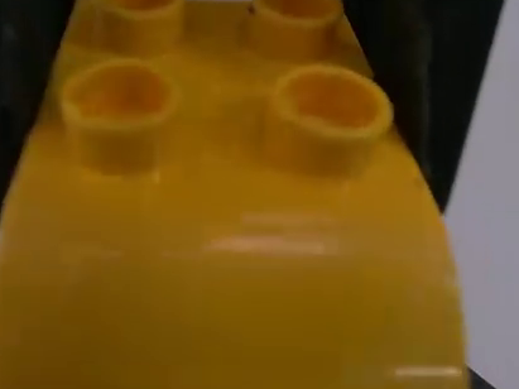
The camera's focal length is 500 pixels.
<question>please estimate depth for the rounded yellow block at (x=220, y=334)
Round it. Tell me briefly.</question>
<answer>Estimated at 0.03 m.</answer>
